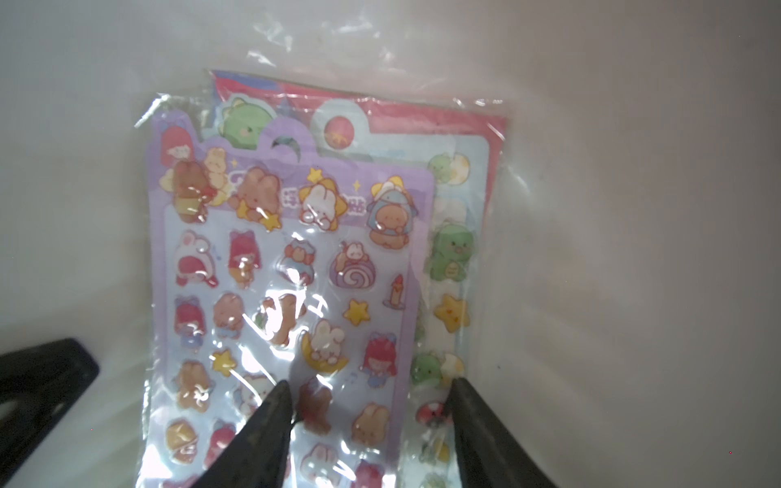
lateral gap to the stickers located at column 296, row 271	1 in left.
